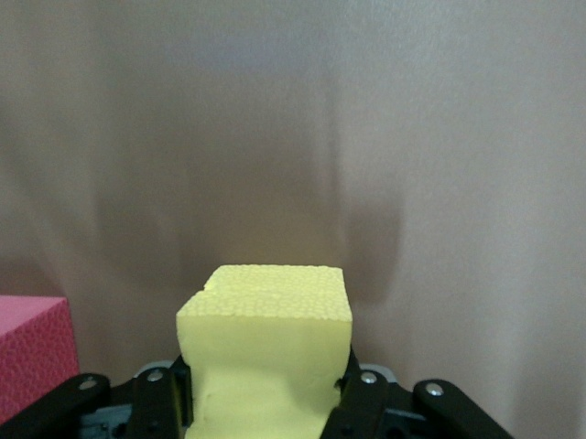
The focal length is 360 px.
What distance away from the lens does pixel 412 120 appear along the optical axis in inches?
6.00

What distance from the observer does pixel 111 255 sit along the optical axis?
180 millimetres

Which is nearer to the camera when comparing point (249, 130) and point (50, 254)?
point (249, 130)

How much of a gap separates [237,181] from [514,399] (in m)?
0.173

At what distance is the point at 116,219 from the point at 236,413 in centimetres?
11.0

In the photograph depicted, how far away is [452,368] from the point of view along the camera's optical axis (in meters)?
0.174

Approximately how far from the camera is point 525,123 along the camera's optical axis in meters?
0.148

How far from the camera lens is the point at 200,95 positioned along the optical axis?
159mm

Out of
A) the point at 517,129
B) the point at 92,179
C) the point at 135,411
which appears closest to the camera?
the point at 135,411

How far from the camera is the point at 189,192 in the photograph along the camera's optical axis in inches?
6.64

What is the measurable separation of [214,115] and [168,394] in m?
0.114

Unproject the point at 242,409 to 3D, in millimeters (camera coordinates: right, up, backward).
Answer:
(-18, -63, -120)

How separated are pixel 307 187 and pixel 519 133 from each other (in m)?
0.093

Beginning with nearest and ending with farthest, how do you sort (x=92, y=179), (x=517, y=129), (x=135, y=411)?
(x=135, y=411) < (x=517, y=129) < (x=92, y=179)

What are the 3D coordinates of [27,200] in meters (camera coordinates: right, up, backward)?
(-0.135, 0.011, -0.178)

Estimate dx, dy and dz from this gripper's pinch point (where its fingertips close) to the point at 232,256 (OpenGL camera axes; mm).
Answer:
(-21, 46, -9)

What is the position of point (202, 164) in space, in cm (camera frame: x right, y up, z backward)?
(-4.3, 2.8, -16.5)

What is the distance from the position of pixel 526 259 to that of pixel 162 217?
0.563 ft

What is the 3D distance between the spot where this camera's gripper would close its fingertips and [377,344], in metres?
0.052

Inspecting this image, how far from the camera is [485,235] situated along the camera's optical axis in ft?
0.524

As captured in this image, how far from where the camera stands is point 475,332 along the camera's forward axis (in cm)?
16.9

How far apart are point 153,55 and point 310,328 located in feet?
0.445

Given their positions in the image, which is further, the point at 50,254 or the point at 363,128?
the point at 50,254

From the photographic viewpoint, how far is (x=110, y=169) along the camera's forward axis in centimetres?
17.0

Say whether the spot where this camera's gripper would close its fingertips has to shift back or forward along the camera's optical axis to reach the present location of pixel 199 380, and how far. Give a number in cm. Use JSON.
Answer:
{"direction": "back", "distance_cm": 4.5}

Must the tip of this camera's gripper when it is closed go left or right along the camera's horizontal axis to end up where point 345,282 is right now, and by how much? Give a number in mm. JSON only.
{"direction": "right", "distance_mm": 34}
